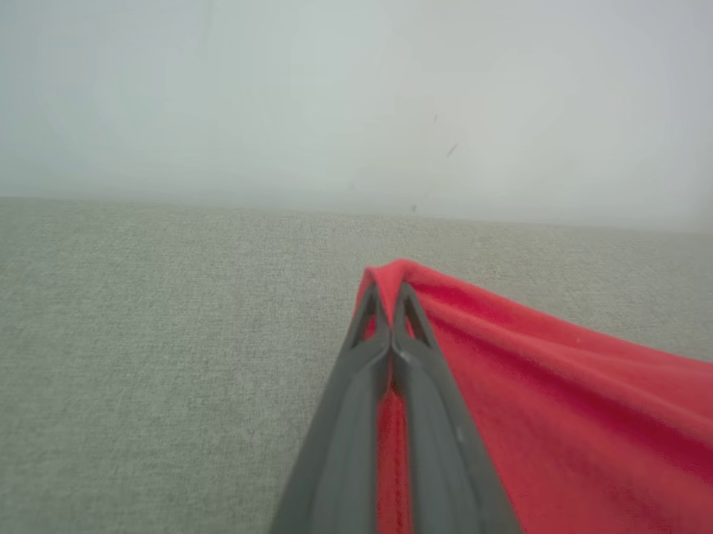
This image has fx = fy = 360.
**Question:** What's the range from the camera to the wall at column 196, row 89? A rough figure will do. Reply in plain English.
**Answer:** Estimated at 383 mm.

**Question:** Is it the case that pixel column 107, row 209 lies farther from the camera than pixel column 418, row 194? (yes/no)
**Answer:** no

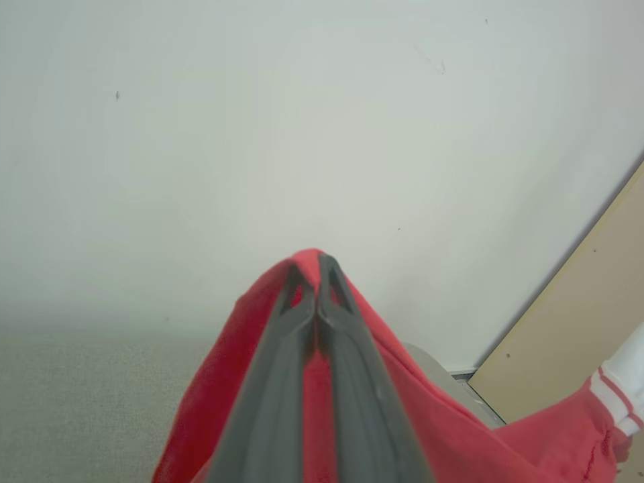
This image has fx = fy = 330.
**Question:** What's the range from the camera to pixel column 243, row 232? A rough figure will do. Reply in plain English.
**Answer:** Estimated at 556 mm.

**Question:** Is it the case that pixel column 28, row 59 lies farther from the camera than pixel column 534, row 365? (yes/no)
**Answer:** no

